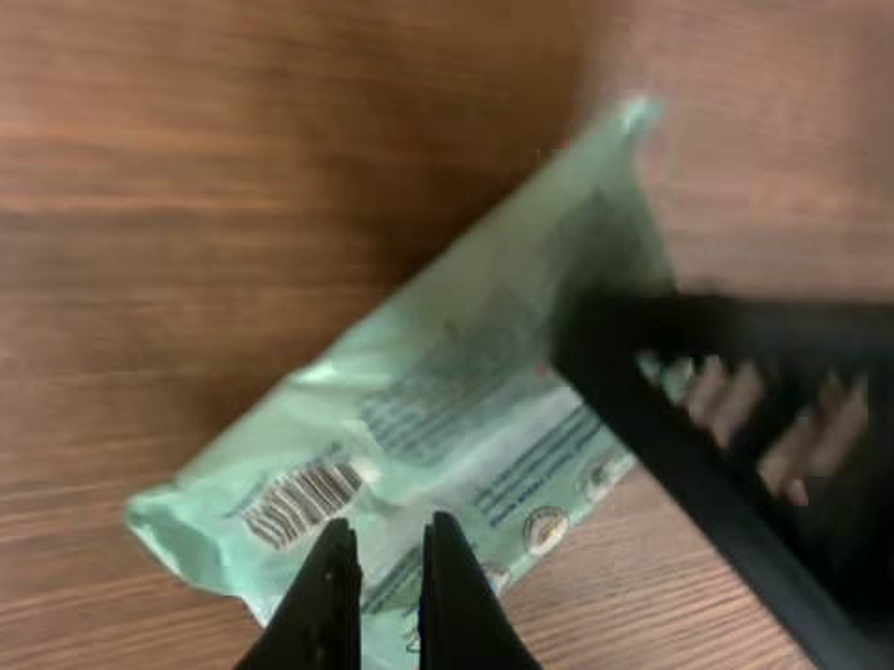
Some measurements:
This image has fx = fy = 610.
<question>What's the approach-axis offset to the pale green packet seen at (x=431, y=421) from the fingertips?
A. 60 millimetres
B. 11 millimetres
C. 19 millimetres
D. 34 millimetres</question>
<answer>D</answer>
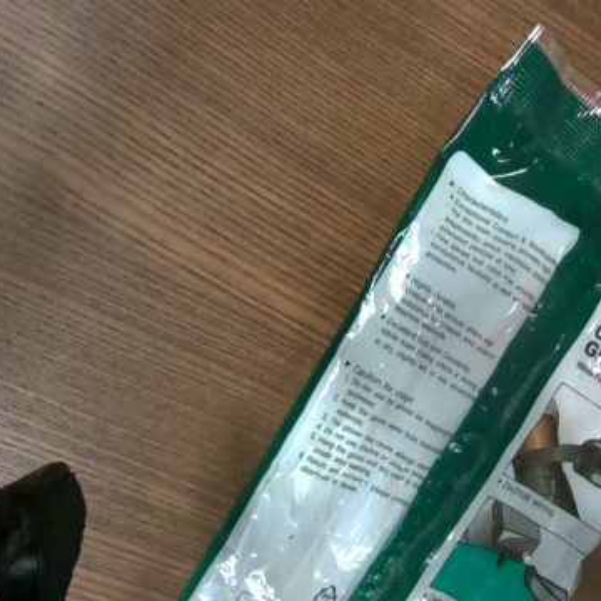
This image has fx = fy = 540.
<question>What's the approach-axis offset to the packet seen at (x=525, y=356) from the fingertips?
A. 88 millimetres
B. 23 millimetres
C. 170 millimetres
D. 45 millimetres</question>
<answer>A</answer>
